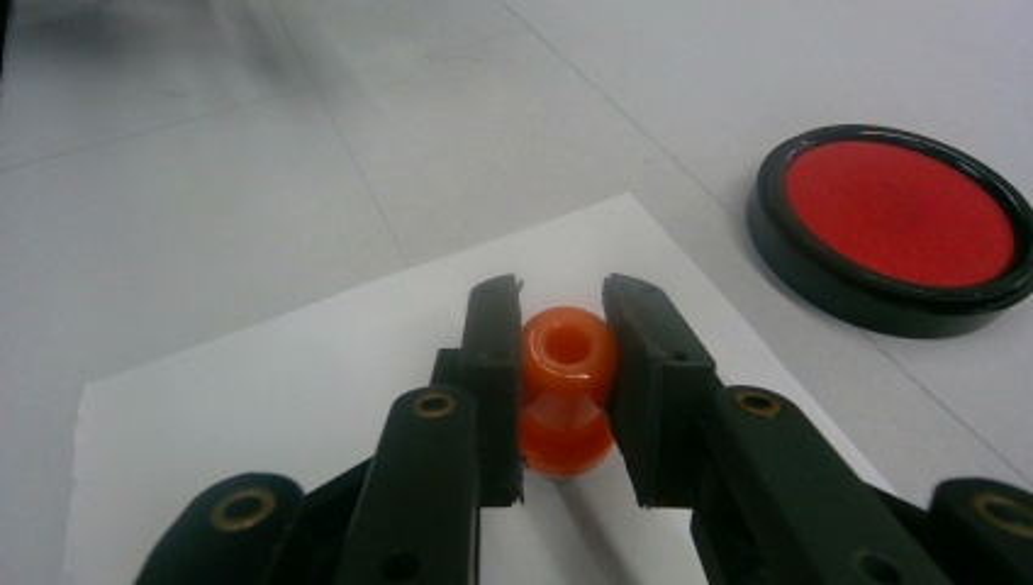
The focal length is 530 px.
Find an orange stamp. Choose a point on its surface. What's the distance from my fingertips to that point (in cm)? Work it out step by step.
Where the fingertips would meet: pixel (557, 332), depth: about 11.2 cm
Orange stamp: pixel (566, 393), depth: about 8.8 cm
Forward = object depth - fingertip depth = 8.8 - 11.2 = -2.4 cm
Right of the fingertips: about 0.0 cm
Down from the fingertips: about 0.8 cm
Straight-line distance = sqrt(forward^2 + right^2 + down^2) = sqrt((-2.4)^2 + 0.0^2 + 0.8^2) = 2.5 cm
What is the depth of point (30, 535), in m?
0.103
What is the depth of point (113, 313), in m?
0.136
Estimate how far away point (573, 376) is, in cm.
8.8
